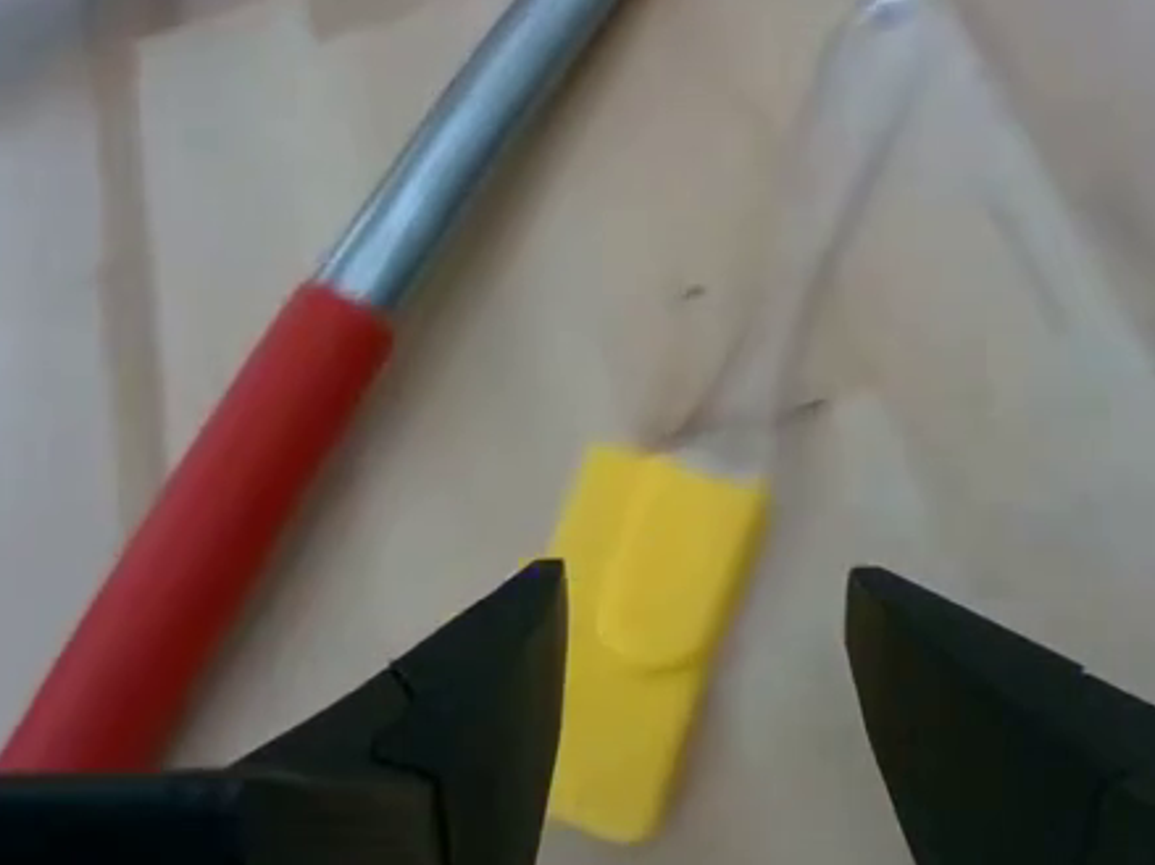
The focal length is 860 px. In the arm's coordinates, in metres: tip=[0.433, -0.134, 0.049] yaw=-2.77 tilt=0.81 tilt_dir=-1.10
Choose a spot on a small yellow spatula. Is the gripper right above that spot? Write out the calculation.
Small yellow spatula: at (651, 637)
Where the gripper would land: (715, 653)
Offset right in the image ≈ -0.010 m
Offset up in the image ≈ 0.002 m
Image right, in the arm's axes = (cos(yaw), sin(yaw)) = (cos(-2.77), sin(-2.77)) = (-0.932, -0.363)
Image up, in the arm's axes = (-sin(yaw), cos(yaw)) = (0.363, -0.932)
Move = offset right * image right + offset up * image up = -0.010 * (-0.932, -0.363) + 0.002 * (0.363, -0.932) = (0.010, 0.002) m
Target = tip + move = (0.433, -0.134) + (0.010, 0.002) = (0.443, -0.132) m
Length of the move = sqrt(0.010^2 + 0.002^2) = 0.010 m
Lined up (within 0.02 m)? 0.010 < 0.02, so yes
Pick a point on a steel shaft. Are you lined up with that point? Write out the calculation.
Steel shaft: at (464, 140)
Where the gripper would land: (715, 653)
Offset right in the image ≈ -0.045 m
Offset up in the image ≈ 0.098 m
Image right, in the arm's axes = (cos(yaw), sin(yaw)) = (cos(-2.77), sin(-2.77)) = (-0.932, -0.363)
Image up, in the arm's axes = (-sin(yaw), cos(yaw)) = (0.363, -0.932)
Move = offset right * image right + offset up * image up = -0.045 * (-0.932, -0.363) + 0.098 * (0.363, -0.932) = (0.078, -0.075) m
Target = tip + move = (0.433, -0.134) + (0.078, -0.075) = (0.511, -0.209) m
Length of the move = sqrt(0.078^2 + (-0.075)^2) = 0.108 m
Lined up (within 0.02 m)? 0.108 >= 0.02, so no
